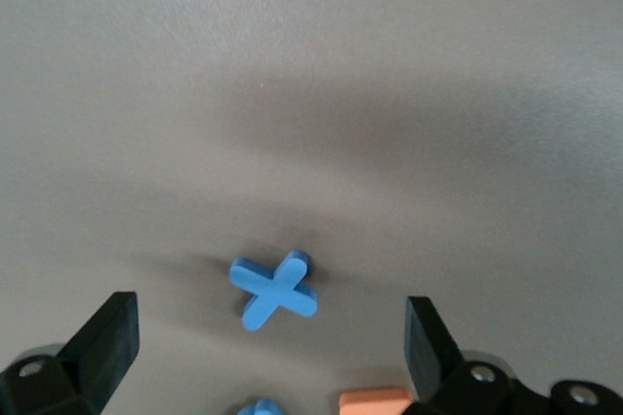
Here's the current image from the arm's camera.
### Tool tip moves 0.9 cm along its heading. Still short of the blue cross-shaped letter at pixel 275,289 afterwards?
Yes

